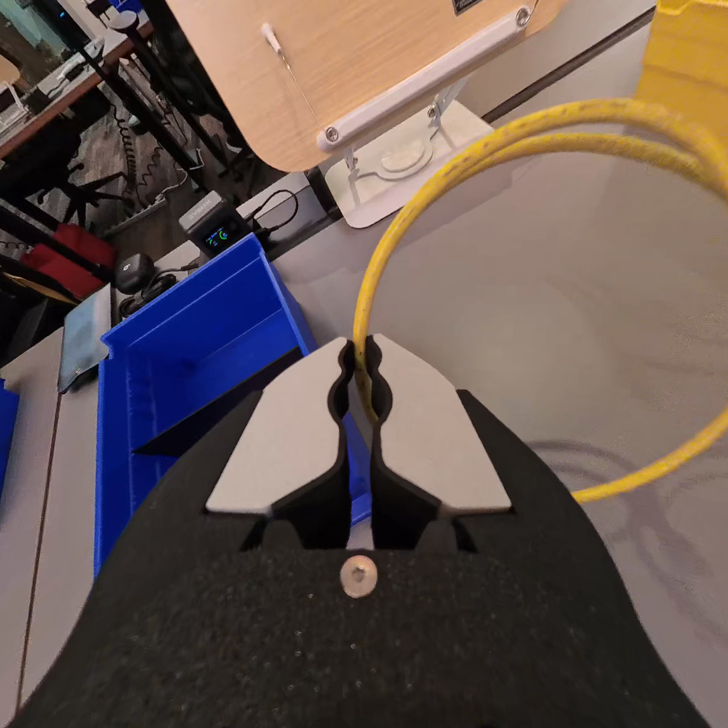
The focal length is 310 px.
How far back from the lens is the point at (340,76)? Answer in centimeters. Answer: 29 centimeters
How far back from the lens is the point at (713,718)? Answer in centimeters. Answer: 17 centimeters
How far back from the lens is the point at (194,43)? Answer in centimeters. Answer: 26 centimeters
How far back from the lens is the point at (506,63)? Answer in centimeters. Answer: 46 centimeters
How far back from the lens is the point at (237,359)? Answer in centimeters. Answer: 40 centimeters
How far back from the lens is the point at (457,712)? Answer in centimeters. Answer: 4 centimeters
